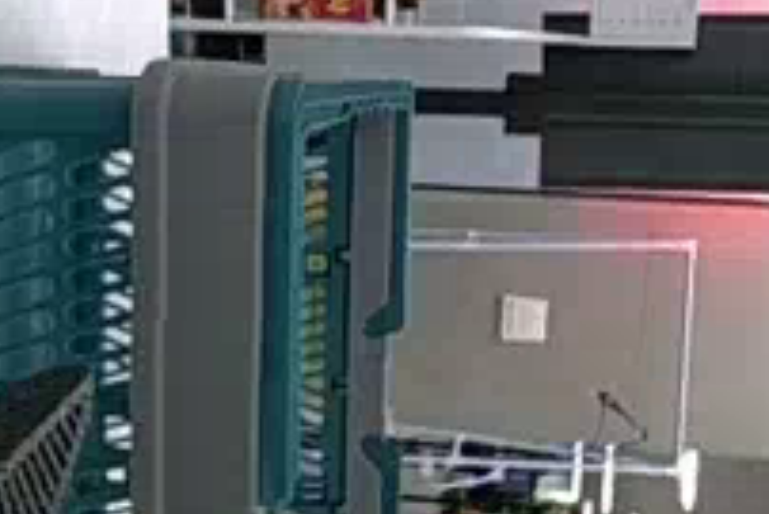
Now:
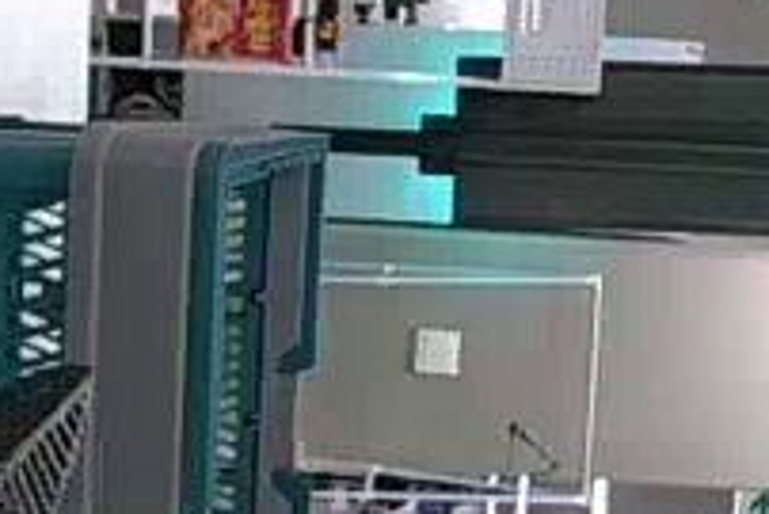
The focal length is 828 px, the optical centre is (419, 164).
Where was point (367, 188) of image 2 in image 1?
[451, 150]
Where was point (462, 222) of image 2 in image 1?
[550, 184]
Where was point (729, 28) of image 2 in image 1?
out of view
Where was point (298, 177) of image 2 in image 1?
[382, 127]
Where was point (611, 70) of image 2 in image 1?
[707, 23]
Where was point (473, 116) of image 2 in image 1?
[561, 73]
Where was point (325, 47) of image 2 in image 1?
[406, 5]
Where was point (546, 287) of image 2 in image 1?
[637, 253]
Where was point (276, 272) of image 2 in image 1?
[361, 229]
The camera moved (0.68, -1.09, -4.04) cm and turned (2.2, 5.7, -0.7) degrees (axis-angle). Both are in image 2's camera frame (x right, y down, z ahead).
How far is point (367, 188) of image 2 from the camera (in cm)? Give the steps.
Match in image 1: (451, 150)
Lens distortion: small
Corrected for the turn = (451, 150) rotated by (-2.2, -5.7, 0.7) degrees = (369, 182)
Shift in y = 182 − 188 = -6 px, too small to triangulate
Depth ≈ 240.1 cm
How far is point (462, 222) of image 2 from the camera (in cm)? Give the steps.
Match in image 1: (550, 184)
Lens distortion: small
Corrected for the turn = (550, 184) rotated by (-2.2, -5.7, 0.7) degrees = (466, 217)
Shift in y = 217 − 222 = -5 px, too small to triangulate
Depth ≈ 170.2 cm
